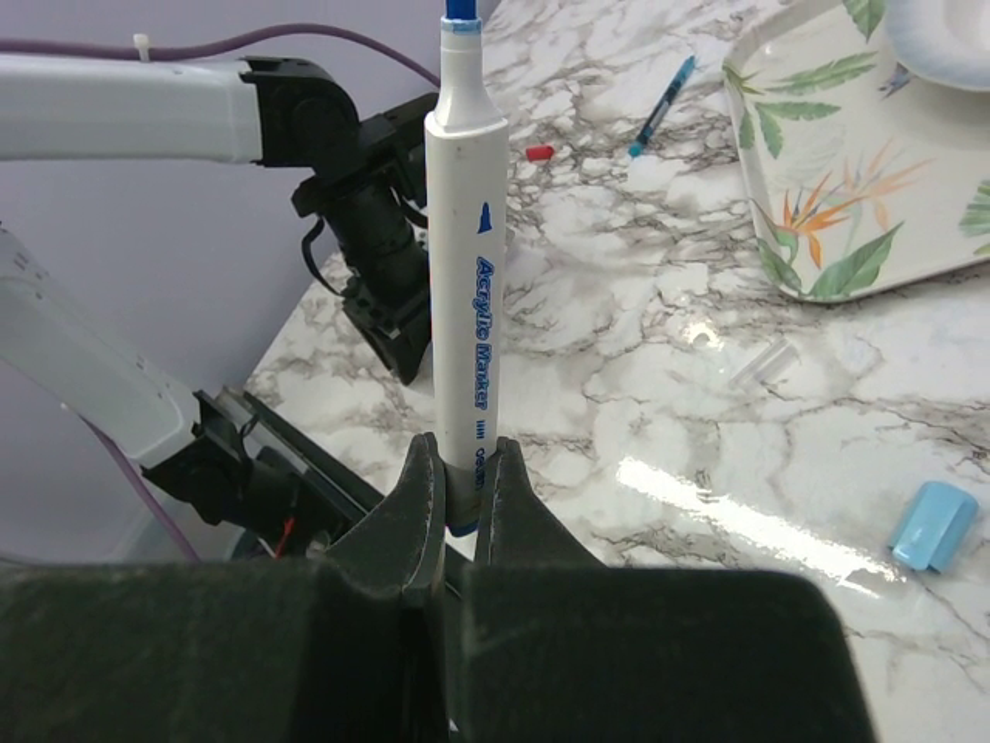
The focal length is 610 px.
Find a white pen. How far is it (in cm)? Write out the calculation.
Position in the image: (472, 279)
Opposite edges: (431, 263), (504, 260)
Apparent size = sqrt((504 - 431)^2 + (263 - 260)^2) = 73 px
True size ≈ 1.2 cm
Depth = focal length * true size / apparent size = 610 * 1.2 / 73 = 10.0 cm
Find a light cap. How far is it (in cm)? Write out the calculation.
Position in the image: (931, 528)
Opposite edges: (911, 568), (957, 486)
Apparent size = sqrt((957 - 911)^2 + (568 - 486)^2) = 94 px
True size ≈ 4.5 cm
Depth = focal length * true size / apparent size = 610 * 4.5 / 94 = 29.2 cm
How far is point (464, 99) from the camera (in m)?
0.086
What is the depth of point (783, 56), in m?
0.498
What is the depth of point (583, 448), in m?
0.435
